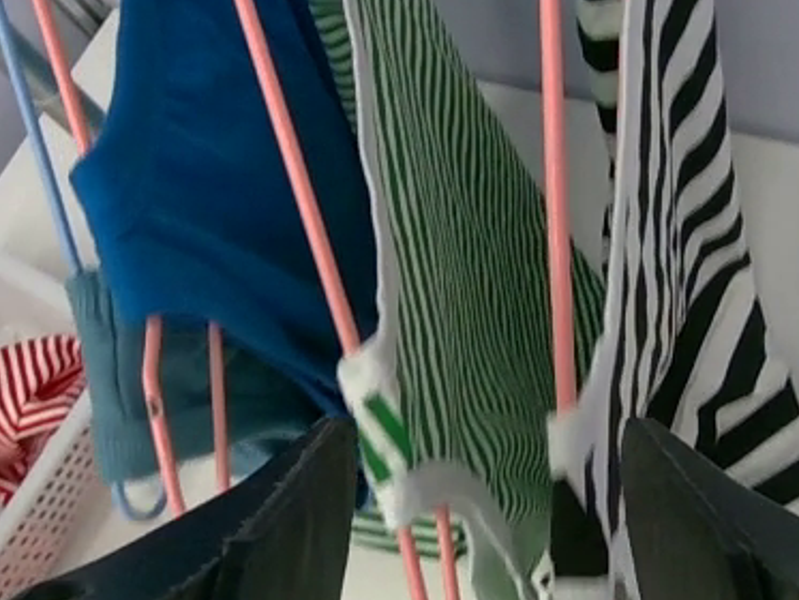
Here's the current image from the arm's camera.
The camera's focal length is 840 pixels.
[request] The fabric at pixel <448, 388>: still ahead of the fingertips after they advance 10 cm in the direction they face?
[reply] No.
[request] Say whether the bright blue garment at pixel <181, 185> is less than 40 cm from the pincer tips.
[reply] Yes.
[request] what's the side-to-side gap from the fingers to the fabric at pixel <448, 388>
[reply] Left: 1.3 cm.
